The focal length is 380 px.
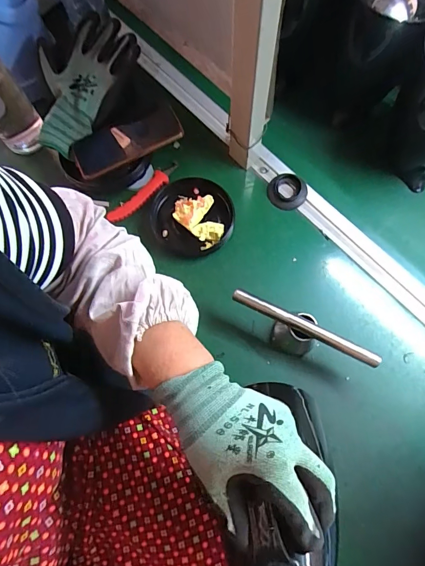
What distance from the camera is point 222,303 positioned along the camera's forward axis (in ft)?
1.762

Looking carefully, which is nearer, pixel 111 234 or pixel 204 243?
pixel 111 234

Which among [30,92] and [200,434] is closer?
[200,434]

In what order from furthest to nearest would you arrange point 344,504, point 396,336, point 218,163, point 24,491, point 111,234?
1. point 218,163
2. point 396,336
3. point 344,504
4. point 111,234
5. point 24,491

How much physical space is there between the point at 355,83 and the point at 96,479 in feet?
2.061

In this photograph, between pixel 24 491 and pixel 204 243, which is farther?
pixel 204 243

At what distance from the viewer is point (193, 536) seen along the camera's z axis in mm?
379

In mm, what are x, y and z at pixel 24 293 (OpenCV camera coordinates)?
(-109, 7, 223)

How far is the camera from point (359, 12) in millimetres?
479

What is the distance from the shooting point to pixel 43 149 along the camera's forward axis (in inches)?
23.10

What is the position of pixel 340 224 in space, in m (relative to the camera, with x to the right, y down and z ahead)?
(0.192, -0.087, 0.567)

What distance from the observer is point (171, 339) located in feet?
1.049

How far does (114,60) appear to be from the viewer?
516mm

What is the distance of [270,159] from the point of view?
58.5 centimetres

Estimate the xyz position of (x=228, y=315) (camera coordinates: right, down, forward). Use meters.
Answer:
(0.023, 0.047, 0.534)

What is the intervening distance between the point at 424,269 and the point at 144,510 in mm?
491

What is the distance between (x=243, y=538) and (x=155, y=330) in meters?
0.177

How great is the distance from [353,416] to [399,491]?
0.347 ft

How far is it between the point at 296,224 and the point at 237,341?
19.9 centimetres

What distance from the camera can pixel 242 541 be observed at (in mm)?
277

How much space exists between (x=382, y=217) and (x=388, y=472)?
36.0cm

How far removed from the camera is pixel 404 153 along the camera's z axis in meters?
0.568

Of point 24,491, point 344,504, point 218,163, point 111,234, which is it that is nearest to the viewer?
point 24,491
